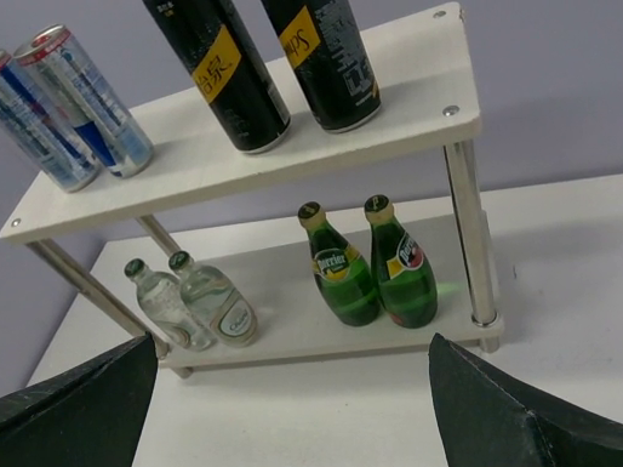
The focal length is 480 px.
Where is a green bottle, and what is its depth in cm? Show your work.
Location: (341, 272)
Edge pixels: (315, 275), (358, 253)
Size in the image = √((358 − 315)² + (275 − 253)²) = 48 px
Actual size ≈ 5.5 cm
Depth = focal length × actual size ÷ size in the image = 480 × 5.5 ÷ 48 = 55.0 cm
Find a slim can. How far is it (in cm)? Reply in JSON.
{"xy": [52, 57], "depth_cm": 38.9}
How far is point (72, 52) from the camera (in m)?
0.399
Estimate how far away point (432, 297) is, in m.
0.552
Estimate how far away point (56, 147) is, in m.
0.468
